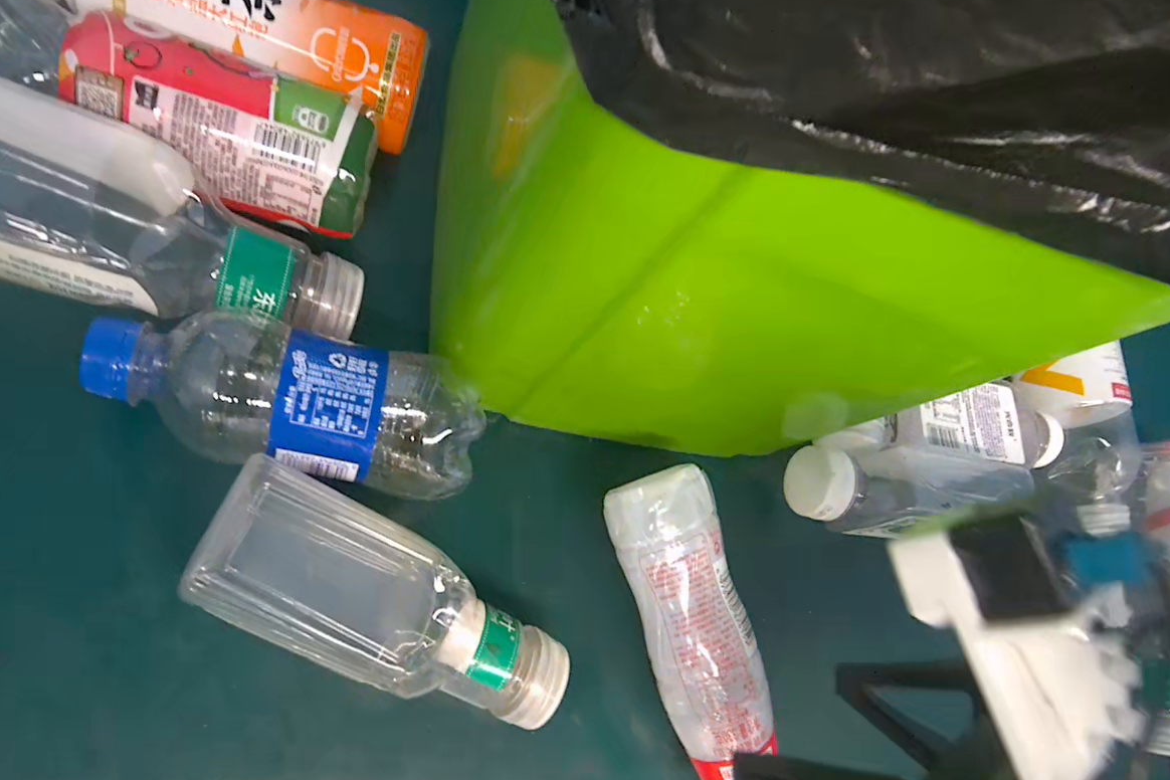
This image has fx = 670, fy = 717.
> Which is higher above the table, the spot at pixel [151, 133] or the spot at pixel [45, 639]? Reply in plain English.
It's the spot at pixel [151, 133].
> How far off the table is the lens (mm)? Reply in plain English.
It's 329mm up.
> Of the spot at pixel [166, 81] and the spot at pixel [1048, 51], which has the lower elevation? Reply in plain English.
The spot at pixel [166, 81] is lower.
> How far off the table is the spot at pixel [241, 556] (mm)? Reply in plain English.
Its height is 61mm.
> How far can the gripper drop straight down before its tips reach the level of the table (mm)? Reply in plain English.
The drop is 231mm.
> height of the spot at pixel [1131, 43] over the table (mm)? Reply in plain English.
It's 279mm up.
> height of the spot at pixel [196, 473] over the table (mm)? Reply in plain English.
Its height is 0mm.
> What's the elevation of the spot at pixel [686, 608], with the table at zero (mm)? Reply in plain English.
Its height is 55mm.
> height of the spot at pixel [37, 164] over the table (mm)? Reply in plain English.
It's 57mm up.
